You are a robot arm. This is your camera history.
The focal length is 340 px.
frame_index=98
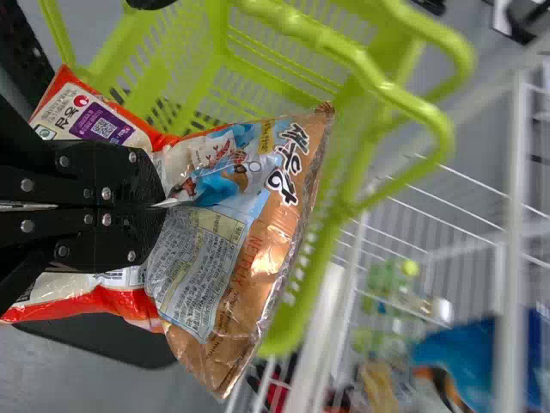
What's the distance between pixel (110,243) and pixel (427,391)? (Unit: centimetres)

37.1

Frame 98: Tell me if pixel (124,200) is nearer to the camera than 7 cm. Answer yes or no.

no

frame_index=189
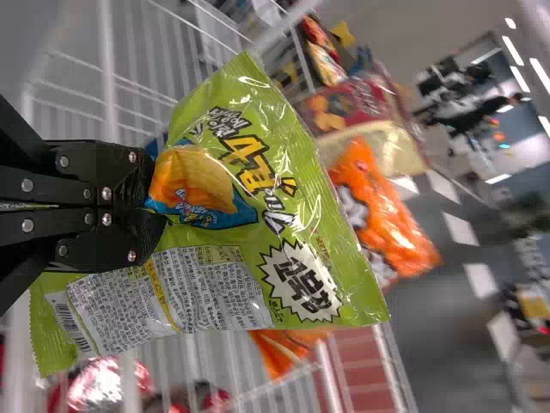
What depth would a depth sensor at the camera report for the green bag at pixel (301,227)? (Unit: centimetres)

15.8

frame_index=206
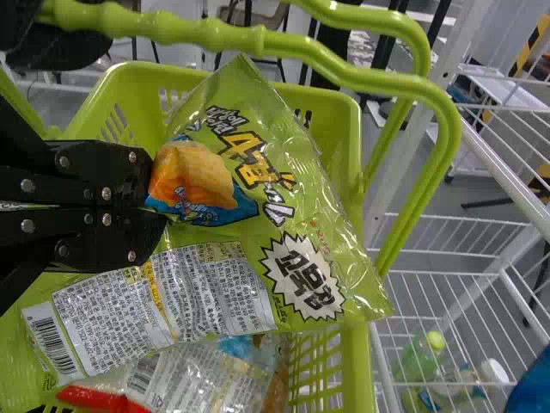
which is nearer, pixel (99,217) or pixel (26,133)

pixel (26,133)

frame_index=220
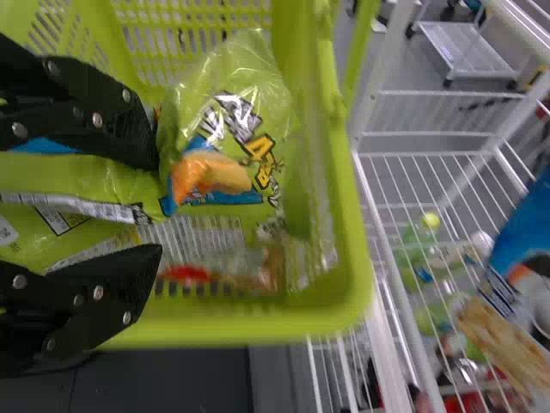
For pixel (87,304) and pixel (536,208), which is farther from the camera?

pixel (536,208)

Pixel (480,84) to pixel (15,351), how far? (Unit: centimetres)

226.9

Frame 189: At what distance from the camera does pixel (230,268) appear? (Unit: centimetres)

17.5

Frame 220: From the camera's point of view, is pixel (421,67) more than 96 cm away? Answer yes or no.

yes

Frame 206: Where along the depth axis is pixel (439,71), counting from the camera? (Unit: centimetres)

31.8

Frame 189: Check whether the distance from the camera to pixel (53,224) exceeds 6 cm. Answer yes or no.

yes

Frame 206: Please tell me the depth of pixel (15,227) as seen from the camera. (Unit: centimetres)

9.2

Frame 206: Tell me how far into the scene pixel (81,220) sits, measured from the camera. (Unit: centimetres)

11.5

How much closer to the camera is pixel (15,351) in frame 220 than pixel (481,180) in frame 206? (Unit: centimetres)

183.9

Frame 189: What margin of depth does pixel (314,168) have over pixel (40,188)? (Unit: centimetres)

7.1

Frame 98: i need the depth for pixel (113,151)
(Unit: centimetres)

13.1

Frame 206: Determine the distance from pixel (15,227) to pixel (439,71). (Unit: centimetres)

34.4

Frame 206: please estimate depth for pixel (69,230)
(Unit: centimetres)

11.1

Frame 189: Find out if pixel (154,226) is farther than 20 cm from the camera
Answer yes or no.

no

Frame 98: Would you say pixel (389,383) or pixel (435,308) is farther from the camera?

pixel (435,308)

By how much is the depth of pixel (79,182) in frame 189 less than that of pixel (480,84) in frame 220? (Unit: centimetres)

176.7

